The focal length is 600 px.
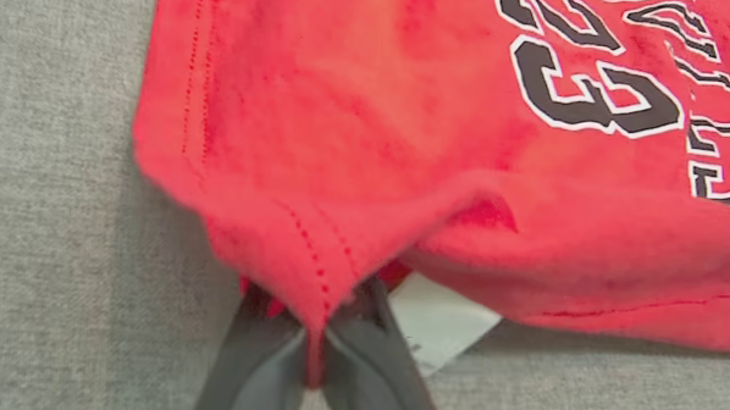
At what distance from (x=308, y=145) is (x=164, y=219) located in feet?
0.152

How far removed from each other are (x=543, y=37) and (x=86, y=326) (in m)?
0.214

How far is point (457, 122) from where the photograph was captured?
0.646 ft

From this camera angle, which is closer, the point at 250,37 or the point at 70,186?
the point at 70,186

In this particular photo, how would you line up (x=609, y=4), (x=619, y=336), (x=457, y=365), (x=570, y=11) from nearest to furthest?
(x=457, y=365) → (x=619, y=336) → (x=570, y=11) → (x=609, y=4)

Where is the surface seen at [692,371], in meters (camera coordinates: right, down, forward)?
(0.104, 0.053, 0.201)

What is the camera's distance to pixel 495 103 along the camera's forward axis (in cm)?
21.4

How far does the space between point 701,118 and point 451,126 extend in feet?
0.512

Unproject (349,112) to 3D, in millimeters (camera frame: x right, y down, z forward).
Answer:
(-5, -27, 172)

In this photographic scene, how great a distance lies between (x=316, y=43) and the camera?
0.181m

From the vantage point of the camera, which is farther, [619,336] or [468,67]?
[468,67]

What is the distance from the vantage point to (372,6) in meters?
0.210

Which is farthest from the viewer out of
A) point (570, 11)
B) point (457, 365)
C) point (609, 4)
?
point (609, 4)

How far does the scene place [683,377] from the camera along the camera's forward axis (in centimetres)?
19.8

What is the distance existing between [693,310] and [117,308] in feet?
0.600

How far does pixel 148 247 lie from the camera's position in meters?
0.130

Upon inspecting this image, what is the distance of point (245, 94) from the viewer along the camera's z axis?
0.542ft

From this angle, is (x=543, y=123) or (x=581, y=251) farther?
(x=543, y=123)

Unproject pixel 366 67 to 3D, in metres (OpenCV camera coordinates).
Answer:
(0.000, -0.044, 0.190)

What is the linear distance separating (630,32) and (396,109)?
17.2cm

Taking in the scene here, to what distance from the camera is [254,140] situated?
0.159 meters

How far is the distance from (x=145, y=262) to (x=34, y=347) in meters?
0.029

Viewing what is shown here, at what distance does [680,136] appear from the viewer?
10.60 inches
